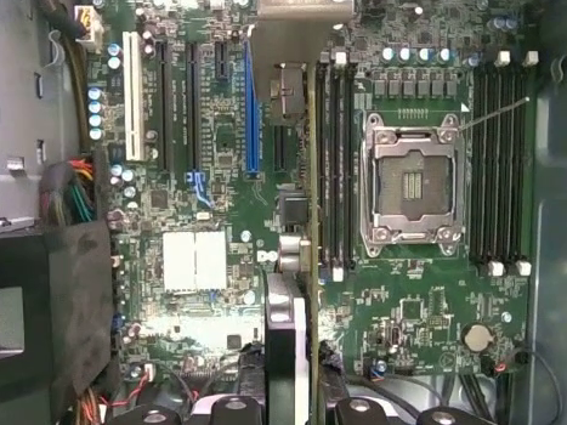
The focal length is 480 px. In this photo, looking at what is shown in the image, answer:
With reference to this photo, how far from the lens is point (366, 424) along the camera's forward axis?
0.10 m

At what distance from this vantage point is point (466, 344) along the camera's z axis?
0.36m

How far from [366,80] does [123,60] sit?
17.0cm

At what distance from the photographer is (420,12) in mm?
338

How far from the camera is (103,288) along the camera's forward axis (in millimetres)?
302

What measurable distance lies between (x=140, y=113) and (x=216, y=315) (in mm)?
153

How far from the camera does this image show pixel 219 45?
1.087ft

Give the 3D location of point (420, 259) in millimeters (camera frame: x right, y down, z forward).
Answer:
(101, 35, 355)

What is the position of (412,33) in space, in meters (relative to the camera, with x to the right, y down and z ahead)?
(0.091, -0.127, 0.344)

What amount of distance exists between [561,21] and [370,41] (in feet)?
0.41

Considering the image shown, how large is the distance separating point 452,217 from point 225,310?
17.8 centimetres

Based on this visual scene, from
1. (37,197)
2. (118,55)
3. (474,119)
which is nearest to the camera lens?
(37,197)

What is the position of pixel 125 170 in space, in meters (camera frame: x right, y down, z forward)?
(-0.110, -0.029, 0.330)

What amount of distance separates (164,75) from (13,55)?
0.10m

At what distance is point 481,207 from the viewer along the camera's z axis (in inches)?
13.94

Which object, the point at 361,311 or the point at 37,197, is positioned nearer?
the point at 37,197

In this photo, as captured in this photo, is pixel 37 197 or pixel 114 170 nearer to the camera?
pixel 37 197

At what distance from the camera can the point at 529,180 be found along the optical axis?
1.169 feet

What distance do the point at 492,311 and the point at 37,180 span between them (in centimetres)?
32.6

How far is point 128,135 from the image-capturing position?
32.2 cm

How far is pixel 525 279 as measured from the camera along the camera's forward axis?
14.23 inches

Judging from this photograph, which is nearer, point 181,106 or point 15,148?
point 15,148

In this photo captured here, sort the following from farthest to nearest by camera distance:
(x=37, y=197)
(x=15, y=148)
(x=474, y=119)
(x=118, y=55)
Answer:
1. (x=474, y=119)
2. (x=118, y=55)
3. (x=37, y=197)
4. (x=15, y=148)
